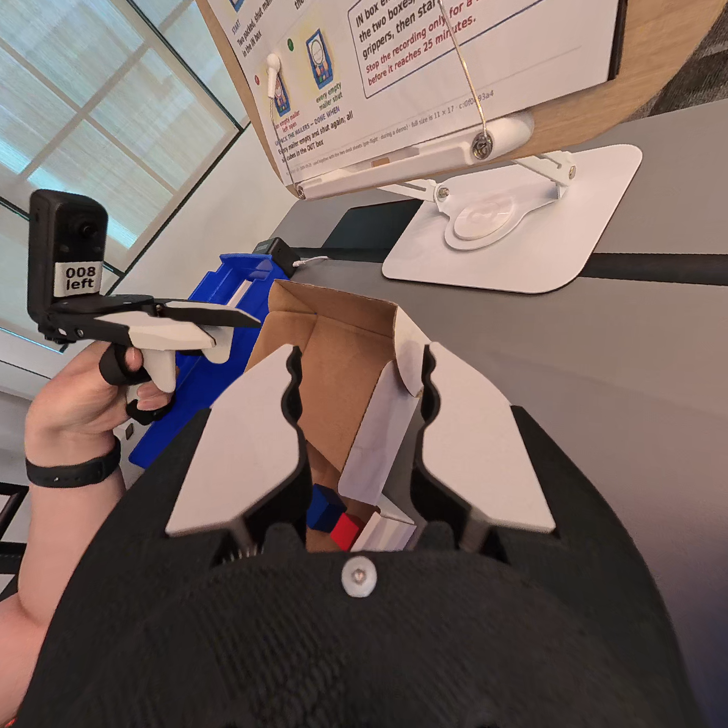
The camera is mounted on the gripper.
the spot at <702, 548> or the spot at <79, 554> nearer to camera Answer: spot at <702, 548>
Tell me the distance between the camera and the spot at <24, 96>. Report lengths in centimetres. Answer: 186.2
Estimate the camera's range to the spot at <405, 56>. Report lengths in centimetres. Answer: 16.8
